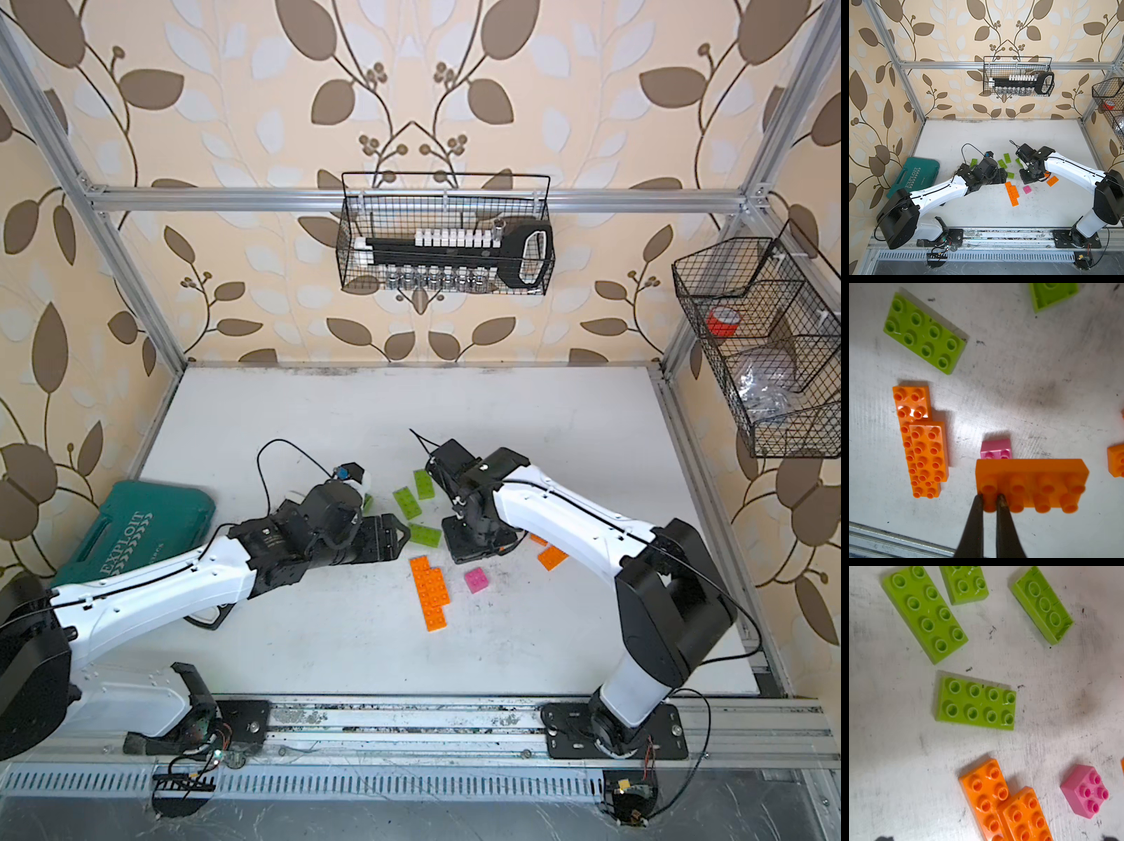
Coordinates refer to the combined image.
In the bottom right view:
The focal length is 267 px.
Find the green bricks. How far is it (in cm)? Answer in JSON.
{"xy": [925, 611], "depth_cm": 19.0}
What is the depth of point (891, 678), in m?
0.183
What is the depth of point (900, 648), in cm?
18.8
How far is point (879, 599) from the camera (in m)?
0.184
